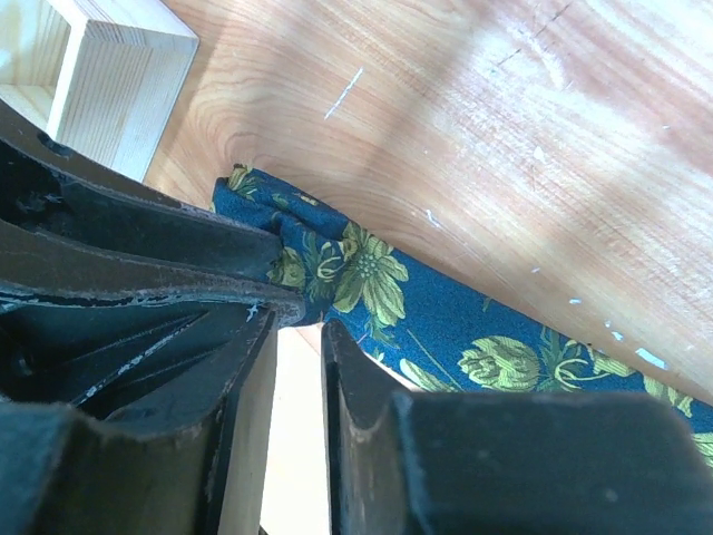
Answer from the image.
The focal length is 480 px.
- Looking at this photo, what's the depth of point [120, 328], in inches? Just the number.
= 5
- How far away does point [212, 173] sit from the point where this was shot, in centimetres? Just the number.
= 21
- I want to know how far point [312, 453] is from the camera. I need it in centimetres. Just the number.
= 23
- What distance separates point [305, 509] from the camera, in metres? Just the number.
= 0.24
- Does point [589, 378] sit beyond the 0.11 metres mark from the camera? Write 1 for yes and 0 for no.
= 1
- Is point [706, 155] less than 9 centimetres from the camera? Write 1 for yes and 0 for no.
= 0
